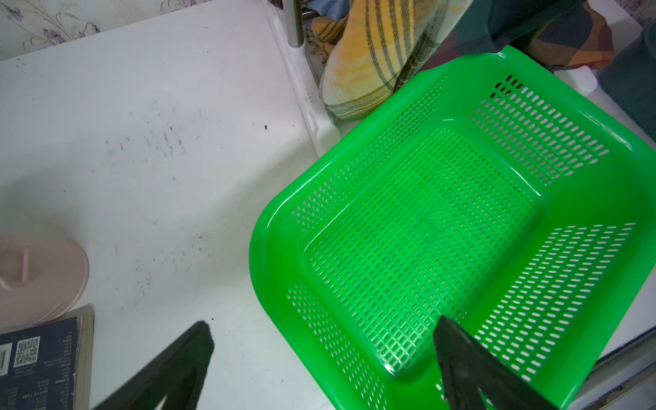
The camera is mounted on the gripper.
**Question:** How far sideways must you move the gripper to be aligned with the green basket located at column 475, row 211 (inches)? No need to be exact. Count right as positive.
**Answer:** +8

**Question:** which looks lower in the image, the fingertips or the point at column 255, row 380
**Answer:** the point at column 255, row 380

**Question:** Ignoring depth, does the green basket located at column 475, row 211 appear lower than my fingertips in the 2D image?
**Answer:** no

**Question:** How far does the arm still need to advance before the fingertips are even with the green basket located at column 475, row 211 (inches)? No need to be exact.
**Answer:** 8

